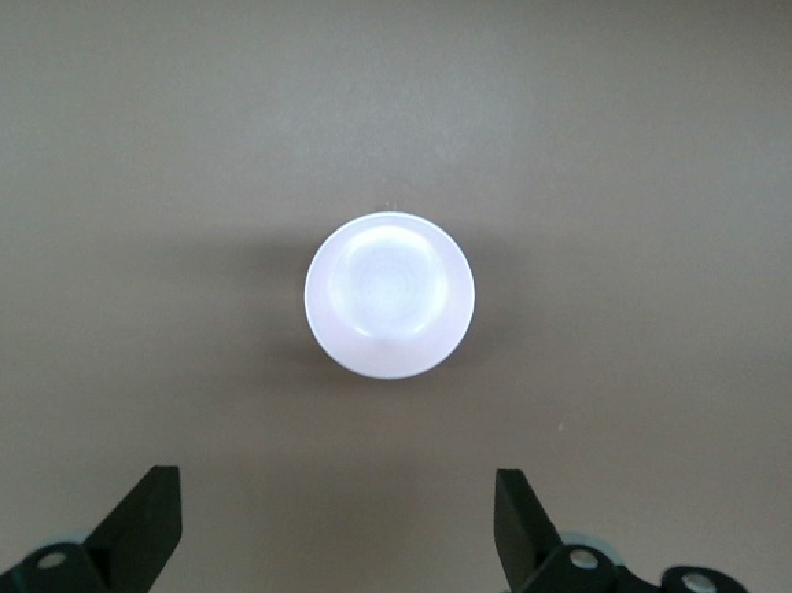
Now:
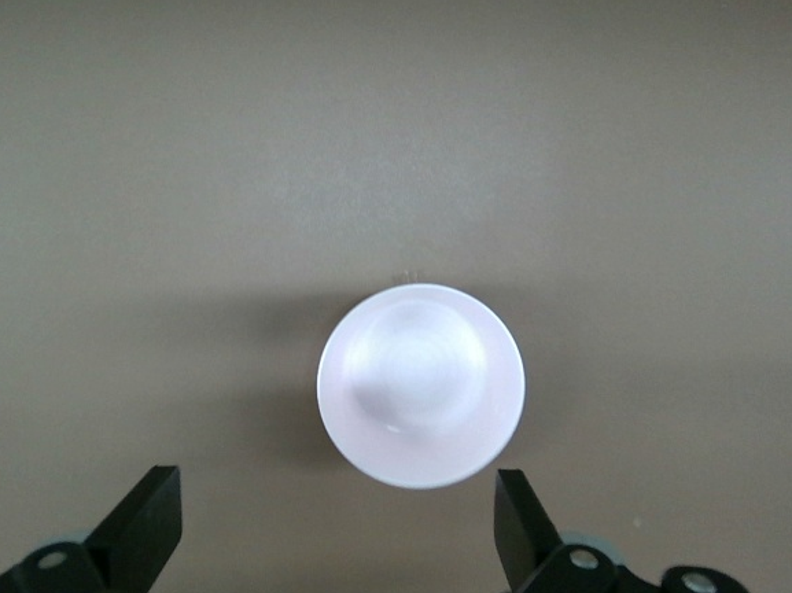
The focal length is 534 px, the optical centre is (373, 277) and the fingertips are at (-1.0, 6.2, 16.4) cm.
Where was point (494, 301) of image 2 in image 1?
[459, 234]
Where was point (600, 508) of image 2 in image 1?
[531, 414]
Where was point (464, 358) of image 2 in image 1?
[429, 281]
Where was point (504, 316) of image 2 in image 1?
[465, 248]
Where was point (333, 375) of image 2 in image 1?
[319, 286]
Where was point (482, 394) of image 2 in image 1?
[441, 311]
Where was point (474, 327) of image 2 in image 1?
[440, 255]
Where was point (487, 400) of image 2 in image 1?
[444, 316]
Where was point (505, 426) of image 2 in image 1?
[455, 336]
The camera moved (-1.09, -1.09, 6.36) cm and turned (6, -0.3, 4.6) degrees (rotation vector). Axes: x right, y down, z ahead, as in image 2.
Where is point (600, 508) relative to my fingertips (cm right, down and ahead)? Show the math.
Same point in image 1: (531, 414)
Lens distortion: small
With the camera's turn undone = (531, 414) rotated by (-6, 0.3, -4.6) degrees = (552, 462)
Parallax in x = 552 - 600 = -48 px
Pixels from centre = 552 - 373 = 179 px
Depth = (focal length * move right - pixels from centre * move ahead) / parallax = (534 * (-1.09) - 179 * 6.36) / (-48) = (-582.06 - 1138.44) / (-48) = -1720.5 / (-48) = 35.8 cm
Right of the camera: about 15.4 cm
Down from the camera: about 15.7 cm
From the fingertips = (right, down, depth) - fingertips = (15.4, 15.7, 35.8) - (-1.0, 6.2, 16.4) = (16.4, 9.5, 19.4) cm
If I closed now, would that point be between the fingertips? no
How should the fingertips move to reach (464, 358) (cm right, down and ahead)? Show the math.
Same point in image 1: (429, 281)
Lens distortion: small
With the camera's turn undone = (429, 281) rotated by (-6, 0.3, -4.6) degrees = (435, 332)
Parallax in x = 435 - 464 = -29 px
Pixels from centre = 435 - 373 = 62 px
Depth = (focal length * move right - pixels from centre * move ahead) / parallax = (534 * (-1.09) - 62 * 6.36) / (-29) = (-582.06 - 394.32) / (-29) = -976.38 / (-29) = 33.7 cm
Right of the camera = (x - centre x) * depth / focal length = (464 - 373) * 33.7 / 534 = 5.7 cm
Down from the camera = (y - centre y) * depth / focal length = (358 - 277) * 33.7 / 534 = 5.1 cm
From the fingertips = (right, down, depth) - fingertips = (5.7, 5.1, 33.7) - (-1.0, 6.2, 16.4) = (6.7, -1.1, 17.3) cm
If I closed now, would that point be between the fingertips? no
